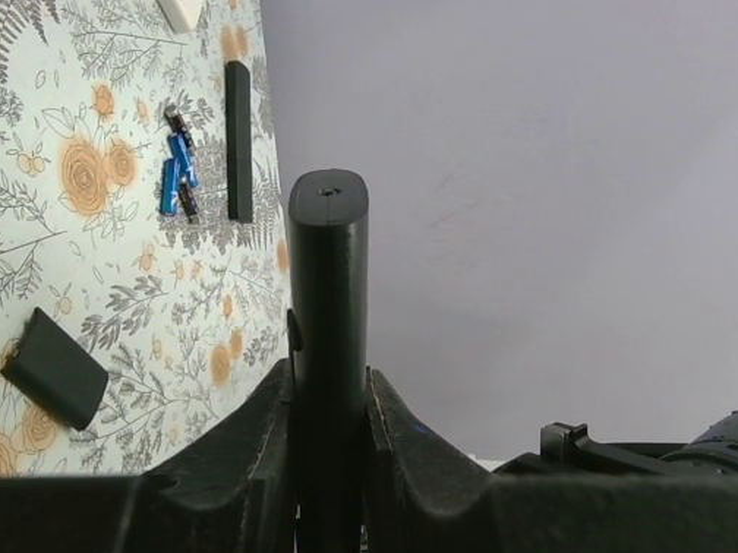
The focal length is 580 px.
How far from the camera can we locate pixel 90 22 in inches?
13.52

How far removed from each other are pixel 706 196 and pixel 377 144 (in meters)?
0.382

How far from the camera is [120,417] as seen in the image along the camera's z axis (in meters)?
0.348

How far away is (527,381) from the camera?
0.762 m

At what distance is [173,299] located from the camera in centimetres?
42.4

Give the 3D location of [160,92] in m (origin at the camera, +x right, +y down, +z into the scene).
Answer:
(-0.154, -0.135, 0.421)

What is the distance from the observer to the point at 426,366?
0.775 metres

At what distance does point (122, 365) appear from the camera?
0.354 meters

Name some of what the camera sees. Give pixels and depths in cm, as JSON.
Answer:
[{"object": "black remote control", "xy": [328, 259], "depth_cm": 8.9}, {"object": "black battery cover", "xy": [53, 369], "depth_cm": 28.3}, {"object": "slim black bar", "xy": [237, 142], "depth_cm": 53.9}]

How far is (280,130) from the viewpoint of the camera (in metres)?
0.720

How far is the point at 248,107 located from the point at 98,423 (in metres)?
0.350

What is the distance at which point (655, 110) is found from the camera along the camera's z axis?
2.167 feet

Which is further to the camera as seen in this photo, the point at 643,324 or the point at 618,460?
the point at 643,324

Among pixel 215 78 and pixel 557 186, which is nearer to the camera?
pixel 215 78

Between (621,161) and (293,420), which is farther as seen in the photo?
(621,161)

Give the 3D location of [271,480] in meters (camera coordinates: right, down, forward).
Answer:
(-0.013, 0.027, 0.074)

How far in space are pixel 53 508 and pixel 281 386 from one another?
8.9 centimetres
